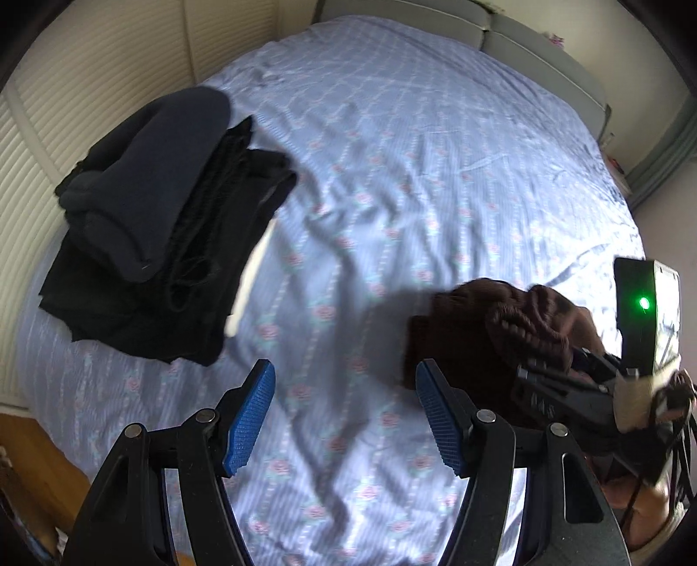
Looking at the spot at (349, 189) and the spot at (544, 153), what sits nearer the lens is the spot at (349, 189).
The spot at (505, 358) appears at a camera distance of 19 cm.
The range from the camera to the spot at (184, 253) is 19 cm.
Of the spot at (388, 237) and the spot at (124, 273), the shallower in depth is the spot at (124, 273).
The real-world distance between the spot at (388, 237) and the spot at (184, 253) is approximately 23 cm.
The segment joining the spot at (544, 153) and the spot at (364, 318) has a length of 72 cm.
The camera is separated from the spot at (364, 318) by 28 cm.
